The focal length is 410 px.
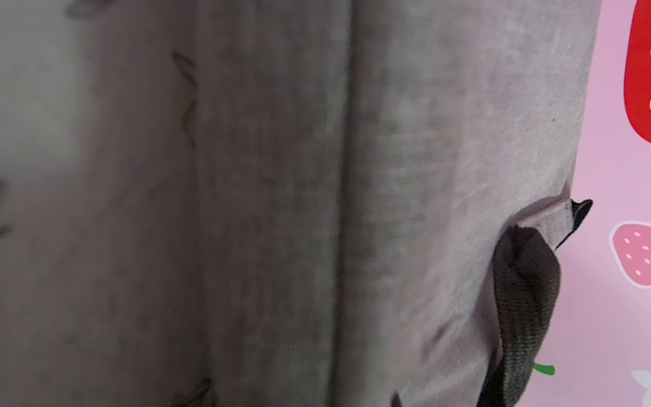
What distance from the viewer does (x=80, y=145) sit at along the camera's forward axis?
0.158 feet

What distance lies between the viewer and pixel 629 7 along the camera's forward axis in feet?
1.270

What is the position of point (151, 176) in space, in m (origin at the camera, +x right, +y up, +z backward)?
(-0.022, 0.003, -0.056)

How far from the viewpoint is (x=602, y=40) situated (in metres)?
0.406

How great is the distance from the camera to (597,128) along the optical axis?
0.424m

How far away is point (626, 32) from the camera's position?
393mm

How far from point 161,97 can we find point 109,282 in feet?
0.075

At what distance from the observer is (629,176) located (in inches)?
16.37

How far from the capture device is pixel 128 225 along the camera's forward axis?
5.6 centimetres

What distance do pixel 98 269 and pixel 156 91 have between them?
2.2 cm

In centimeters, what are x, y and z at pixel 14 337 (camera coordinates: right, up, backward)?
(-3.4, -1.3, -5.0)

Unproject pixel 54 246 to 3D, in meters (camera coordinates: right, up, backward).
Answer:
(-0.030, -0.004, -0.050)

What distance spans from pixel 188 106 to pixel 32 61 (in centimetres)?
1.8

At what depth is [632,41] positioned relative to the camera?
0.392 metres

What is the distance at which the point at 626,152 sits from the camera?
412 millimetres

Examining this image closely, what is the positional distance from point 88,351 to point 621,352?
0.564m
